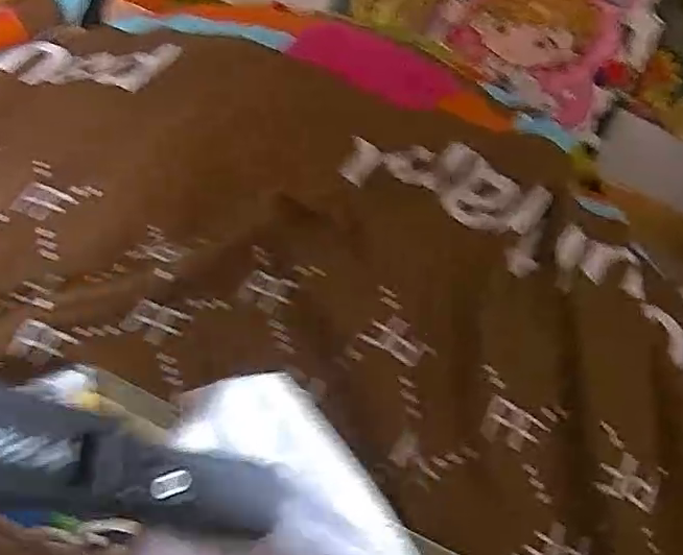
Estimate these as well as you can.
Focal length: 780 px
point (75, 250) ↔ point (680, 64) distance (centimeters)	75
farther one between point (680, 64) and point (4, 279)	point (680, 64)
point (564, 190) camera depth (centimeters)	54
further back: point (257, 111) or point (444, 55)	point (444, 55)
